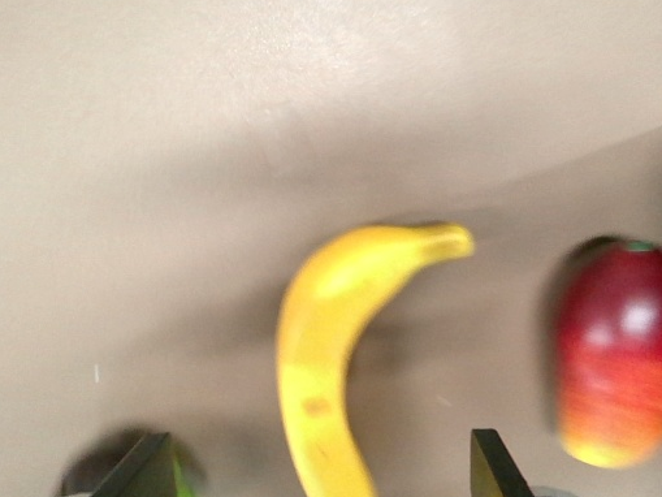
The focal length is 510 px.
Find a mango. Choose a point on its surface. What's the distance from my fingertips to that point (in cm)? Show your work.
Where the fingertips would meet: pixel (324, 442), depth ≈ 16.4 cm
Mango: pixel (626, 353), depth ≈ 22.4 cm
Ahead = object depth - fingertip depth = 22.4 - 16.4 = 6.0 cm
Right of the fingertips ≈ 13.1 cm
Down from the fingertips ≈ -1.7 cm
Straight-line distance = √(ahead² + right² + down²) = √(6.0² + 13.1² + (-1.7)²) = 14.5 cm
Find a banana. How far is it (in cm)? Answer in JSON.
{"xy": [328, 377], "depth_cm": 24.2}
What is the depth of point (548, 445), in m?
0.302
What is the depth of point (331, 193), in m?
0.248
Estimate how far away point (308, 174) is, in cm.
24.5
